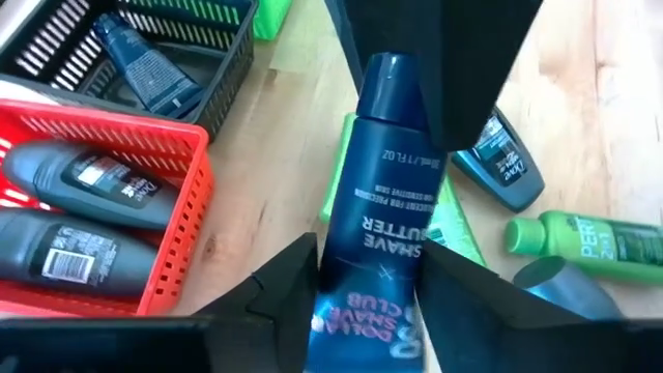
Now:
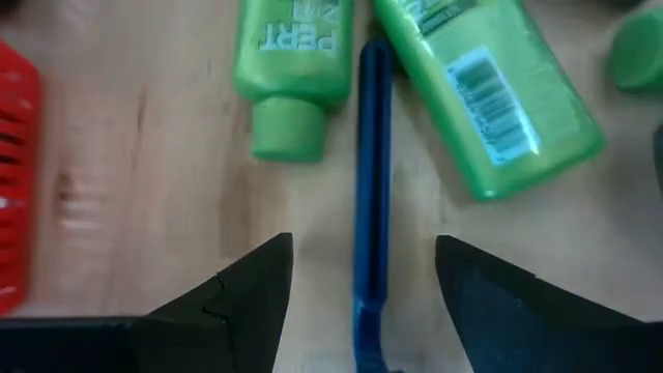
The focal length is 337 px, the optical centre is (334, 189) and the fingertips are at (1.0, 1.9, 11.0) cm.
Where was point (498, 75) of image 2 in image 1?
[443, 236]
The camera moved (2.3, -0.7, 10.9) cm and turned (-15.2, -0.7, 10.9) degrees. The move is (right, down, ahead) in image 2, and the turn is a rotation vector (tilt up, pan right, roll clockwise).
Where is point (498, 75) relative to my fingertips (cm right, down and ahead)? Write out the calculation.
Same point in image 1: (443, 236)
Lens distortion: small
Without the rotation = (443, 236) rotated by (15.2, 0.7, -10.9) degrees = (447, 124)
Shift in x = 447 - 498 = -51 px
Pixels from centre = 447 - 334 = 113 px
Depth = (focal length * move right - pixels from centre * move ahead) / shift = (337 * 2.3 - 113 * 10.9) / (-51) = (775.1 - 1231.7) / (-51) = -456.6 / (-51) = 9.0 cm
Right of the camera = (x - centre x) * depth / focal length = (498 - 334) * 9.0 / 337 = 4.4 cm
Down from the camera = (y - centre y) * depth / focal length = (75 - 189) * 9.0 / 337 = -3.0 cm
Offset = (right, down, depth) - fingertips = (4.4, -3.0, 9.0) - (1.0, 1.9, 11.0) = (3.4, -4.9, -2.0) cm
Would closing now pinch that exact spot? no
